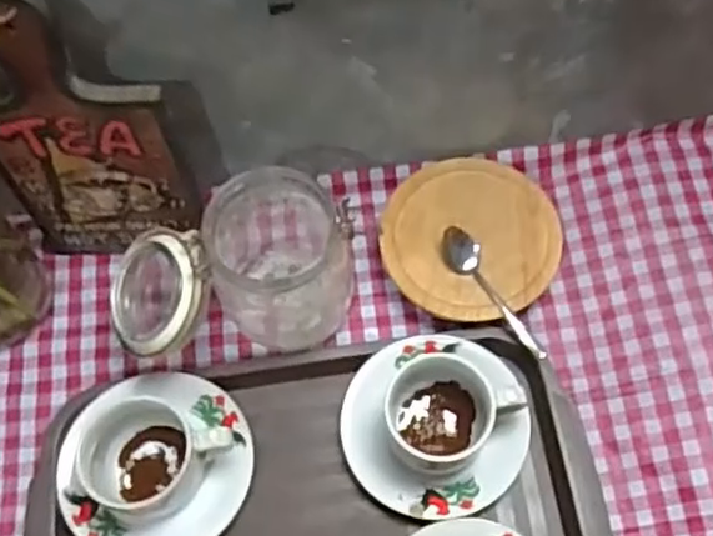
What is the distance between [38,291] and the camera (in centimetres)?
69.3

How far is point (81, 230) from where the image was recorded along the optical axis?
0.68 metres

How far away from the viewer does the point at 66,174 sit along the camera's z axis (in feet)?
2.03

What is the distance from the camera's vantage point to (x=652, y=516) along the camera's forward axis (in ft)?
1.93

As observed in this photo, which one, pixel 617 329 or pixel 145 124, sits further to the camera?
pixel 617 329

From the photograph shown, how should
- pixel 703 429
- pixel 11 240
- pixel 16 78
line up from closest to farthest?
pixel 16 78 < pixel 703 429 < pixel 11 240

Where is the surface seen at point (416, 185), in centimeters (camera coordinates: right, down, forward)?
(5.4, -7.2, 69.9)

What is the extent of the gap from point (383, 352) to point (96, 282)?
26.6cm

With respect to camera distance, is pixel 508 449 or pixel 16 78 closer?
pixel 16 78

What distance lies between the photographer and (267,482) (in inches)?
24.09

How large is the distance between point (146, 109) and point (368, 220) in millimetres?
241

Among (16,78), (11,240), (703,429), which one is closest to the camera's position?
(16,78)

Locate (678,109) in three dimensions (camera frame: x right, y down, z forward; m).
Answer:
(0.282, -0.138, 0.682)

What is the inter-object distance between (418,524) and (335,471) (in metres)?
0.08

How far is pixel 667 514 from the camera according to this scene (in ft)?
1.92

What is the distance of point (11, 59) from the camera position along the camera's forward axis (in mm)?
523

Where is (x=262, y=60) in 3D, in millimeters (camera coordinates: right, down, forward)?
(-68, -151, 591)

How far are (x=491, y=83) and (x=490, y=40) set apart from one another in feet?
0.16

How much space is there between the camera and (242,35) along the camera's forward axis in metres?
0.57

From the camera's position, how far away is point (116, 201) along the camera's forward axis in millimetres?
648

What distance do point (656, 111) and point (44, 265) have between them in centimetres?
55.4

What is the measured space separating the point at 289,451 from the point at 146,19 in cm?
32.9

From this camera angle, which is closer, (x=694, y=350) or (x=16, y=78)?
(x=16, y=78)
